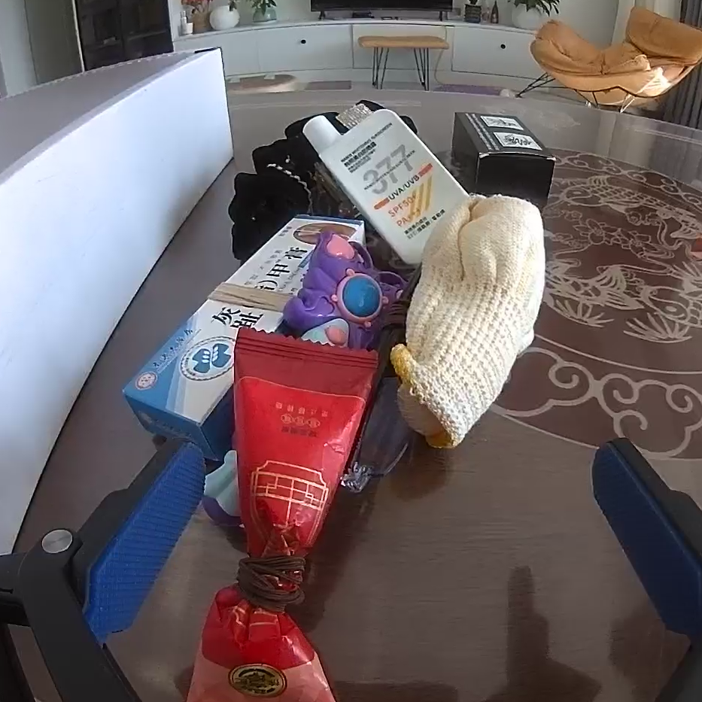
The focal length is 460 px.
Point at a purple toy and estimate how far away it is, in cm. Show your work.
Pixel: (341, 298)
Endpoints: (304, 275), (377, 319)
Size in the image = √((377 - 304)² + (319 - 275)²) = 85 px
True size ≈ 3.2 cm
Depth = focal length · true size / size in the image = 460 · 3.2 / 85 = 17.3 cm
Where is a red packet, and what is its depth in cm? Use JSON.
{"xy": [258, 682], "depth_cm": 7.9}
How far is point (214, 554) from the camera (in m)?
0.12
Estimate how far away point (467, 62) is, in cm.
245.4
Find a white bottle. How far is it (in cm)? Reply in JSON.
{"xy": [400, 186], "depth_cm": 22.4}
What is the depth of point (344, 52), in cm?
246.0
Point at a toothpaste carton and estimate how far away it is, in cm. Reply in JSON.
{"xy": [179, 393], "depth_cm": 13.7}
